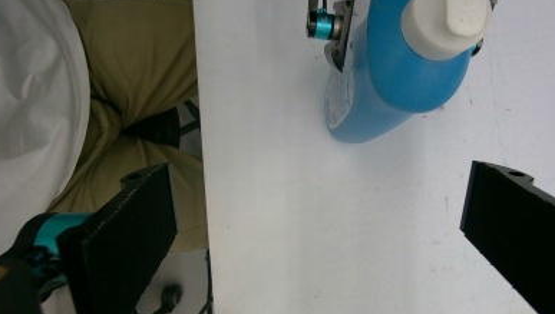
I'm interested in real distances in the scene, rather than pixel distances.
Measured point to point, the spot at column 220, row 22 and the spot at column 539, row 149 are 34.6 centimeters apart.
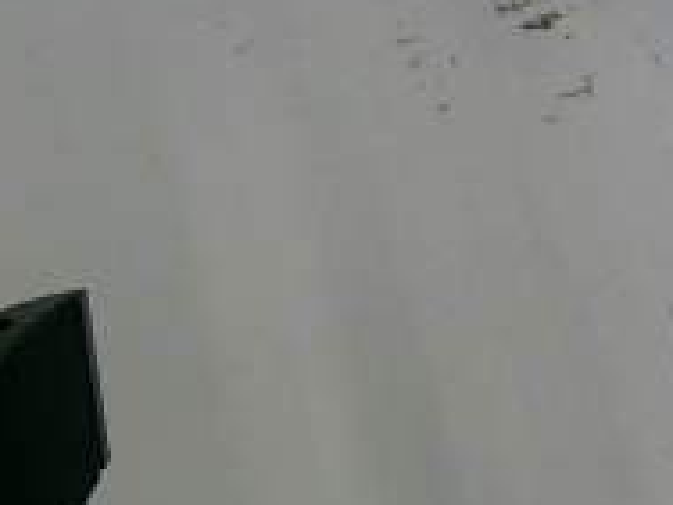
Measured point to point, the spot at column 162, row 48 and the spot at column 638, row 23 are 18.7 centimeters apart.
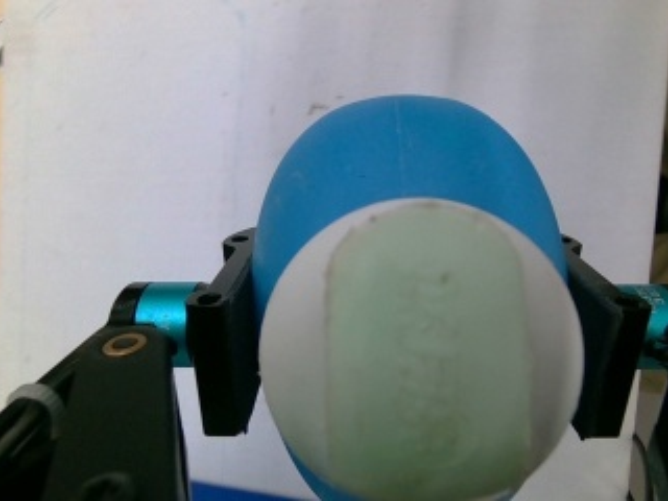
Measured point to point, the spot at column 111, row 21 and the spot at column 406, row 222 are 38.4 centimeters apart.
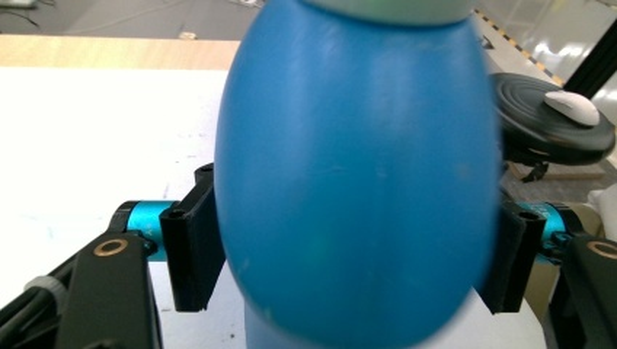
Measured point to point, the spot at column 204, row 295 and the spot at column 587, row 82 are 159.0 centimeters apart.
